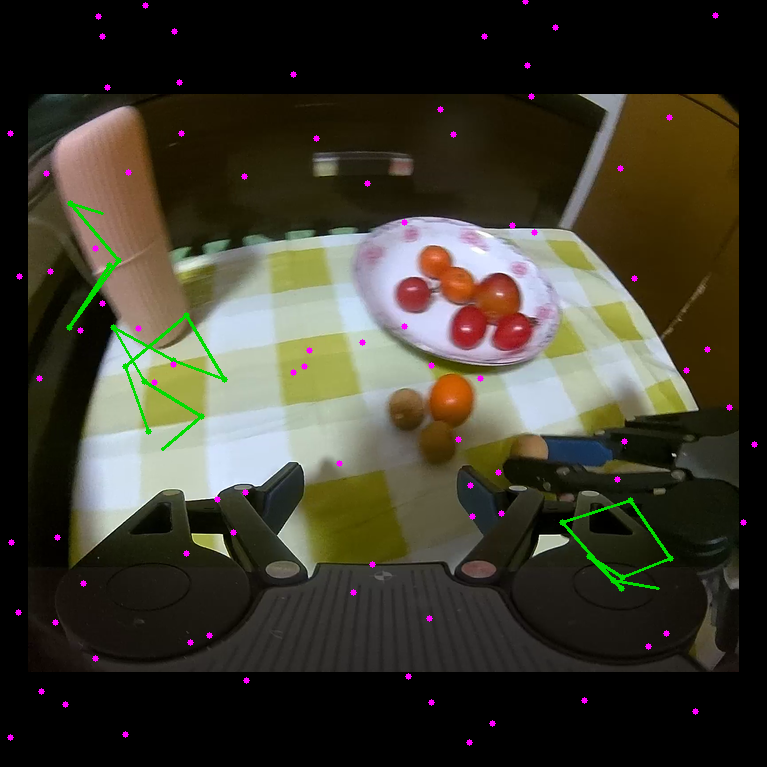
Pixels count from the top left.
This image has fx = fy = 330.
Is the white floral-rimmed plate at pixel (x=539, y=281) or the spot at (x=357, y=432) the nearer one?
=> spot at (x=357, y=432)
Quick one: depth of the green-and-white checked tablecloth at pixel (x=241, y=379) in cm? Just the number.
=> 22.3
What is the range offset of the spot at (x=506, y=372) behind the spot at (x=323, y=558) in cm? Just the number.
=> 8.3
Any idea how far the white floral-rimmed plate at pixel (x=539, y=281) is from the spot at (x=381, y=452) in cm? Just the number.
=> 21.5
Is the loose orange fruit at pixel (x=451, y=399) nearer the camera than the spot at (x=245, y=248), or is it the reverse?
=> loose orange fruit at pixel (x=451, y=399)
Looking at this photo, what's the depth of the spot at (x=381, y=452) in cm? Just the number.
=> 21.0
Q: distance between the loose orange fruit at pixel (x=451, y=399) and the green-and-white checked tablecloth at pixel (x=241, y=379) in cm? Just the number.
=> 14.6
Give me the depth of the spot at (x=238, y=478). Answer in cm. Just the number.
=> 18.7
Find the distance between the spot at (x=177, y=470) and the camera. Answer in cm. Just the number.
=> 18.2
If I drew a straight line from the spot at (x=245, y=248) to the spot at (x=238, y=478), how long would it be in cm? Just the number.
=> 23.1
